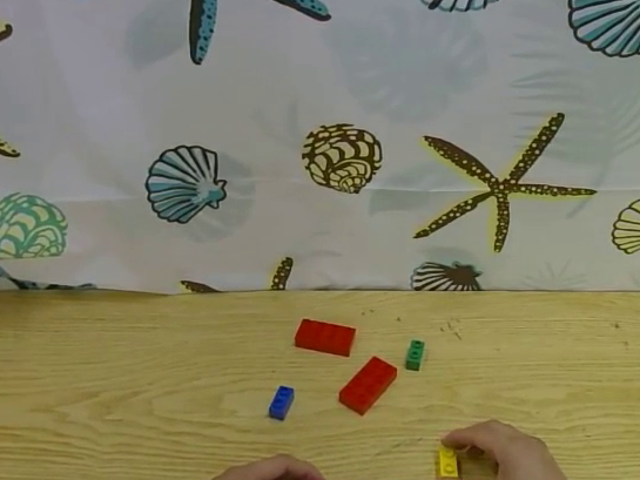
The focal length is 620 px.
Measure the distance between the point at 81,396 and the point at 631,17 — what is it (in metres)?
0.67

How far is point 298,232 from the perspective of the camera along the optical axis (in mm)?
735

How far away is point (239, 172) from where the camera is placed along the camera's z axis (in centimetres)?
67.6

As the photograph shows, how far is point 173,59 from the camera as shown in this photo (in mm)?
573

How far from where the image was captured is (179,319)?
76.7cm

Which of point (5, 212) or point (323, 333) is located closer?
point (5, 212)

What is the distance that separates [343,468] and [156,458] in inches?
7.05

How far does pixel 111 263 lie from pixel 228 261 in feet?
0.45

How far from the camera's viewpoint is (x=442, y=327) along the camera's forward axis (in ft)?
2.44

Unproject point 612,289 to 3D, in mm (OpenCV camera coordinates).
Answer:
(379, 71, 783)

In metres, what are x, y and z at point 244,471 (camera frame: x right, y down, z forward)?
(-0.060, 0.210, 0.534)

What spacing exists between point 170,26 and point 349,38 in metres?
0.16

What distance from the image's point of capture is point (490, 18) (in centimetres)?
51.5

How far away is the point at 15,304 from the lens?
789 millimetres

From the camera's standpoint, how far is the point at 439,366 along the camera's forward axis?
2.288 ft

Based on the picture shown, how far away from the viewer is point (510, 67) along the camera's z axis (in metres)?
0.55

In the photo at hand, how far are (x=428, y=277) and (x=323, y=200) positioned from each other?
187 mm

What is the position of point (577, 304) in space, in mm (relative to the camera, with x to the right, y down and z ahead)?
(328, 91, 776)

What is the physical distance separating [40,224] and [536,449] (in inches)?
21.15
